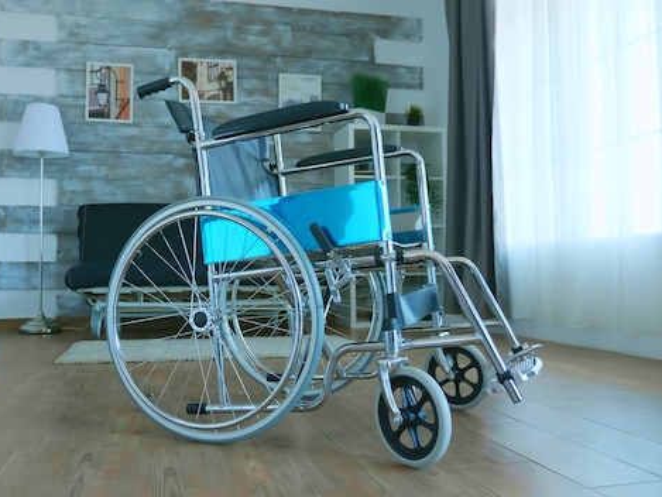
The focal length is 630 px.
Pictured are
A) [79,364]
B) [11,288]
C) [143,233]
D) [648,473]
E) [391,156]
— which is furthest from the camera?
[11,288]

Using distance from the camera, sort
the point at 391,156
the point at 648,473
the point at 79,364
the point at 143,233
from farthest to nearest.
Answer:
1. the point at 79,364
2. the point at 391,156
3. the point at 143,233
4. the point at 648,473

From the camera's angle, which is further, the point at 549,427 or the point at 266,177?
the point at 266,177

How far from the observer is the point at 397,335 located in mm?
1053

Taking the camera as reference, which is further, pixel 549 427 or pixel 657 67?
pixel 657 67

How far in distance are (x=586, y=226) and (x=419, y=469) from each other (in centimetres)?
190

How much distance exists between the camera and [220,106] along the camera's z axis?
157 inches

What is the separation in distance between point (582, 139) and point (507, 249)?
676mm

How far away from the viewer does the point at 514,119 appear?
3.14 metres

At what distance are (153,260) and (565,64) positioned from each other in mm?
2190

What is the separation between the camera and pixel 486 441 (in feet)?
3.92

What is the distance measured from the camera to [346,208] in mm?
1145

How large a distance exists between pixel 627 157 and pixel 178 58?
2735 mm

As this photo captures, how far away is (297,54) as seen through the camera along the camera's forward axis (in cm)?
415

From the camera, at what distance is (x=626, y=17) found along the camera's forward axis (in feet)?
7.93

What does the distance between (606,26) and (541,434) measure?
1862 mm

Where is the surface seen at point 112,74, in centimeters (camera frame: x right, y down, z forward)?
(-136, -109, 387)

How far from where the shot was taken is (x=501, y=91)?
10.6 feet

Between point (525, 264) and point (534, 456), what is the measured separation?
2.02 metres

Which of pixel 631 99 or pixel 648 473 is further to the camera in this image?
pixel 631 99

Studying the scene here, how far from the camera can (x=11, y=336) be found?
3.26 meters

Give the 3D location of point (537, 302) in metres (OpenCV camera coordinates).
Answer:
(0.94, 0.25, 2.96)

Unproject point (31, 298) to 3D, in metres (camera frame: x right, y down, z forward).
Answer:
(-1.80, 0.30, 3.70)
